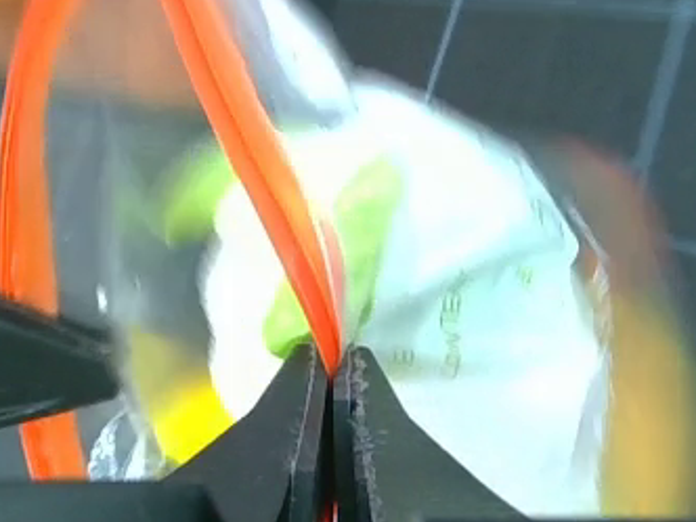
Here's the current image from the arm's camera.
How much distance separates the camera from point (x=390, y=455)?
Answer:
3.5 inches
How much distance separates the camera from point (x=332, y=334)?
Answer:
5.2 inches
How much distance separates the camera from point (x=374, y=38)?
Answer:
16.9 inches
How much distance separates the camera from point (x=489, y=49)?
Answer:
15.9 inches
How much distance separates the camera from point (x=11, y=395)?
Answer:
7.0 inches
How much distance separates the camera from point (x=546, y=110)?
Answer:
15.1 inches
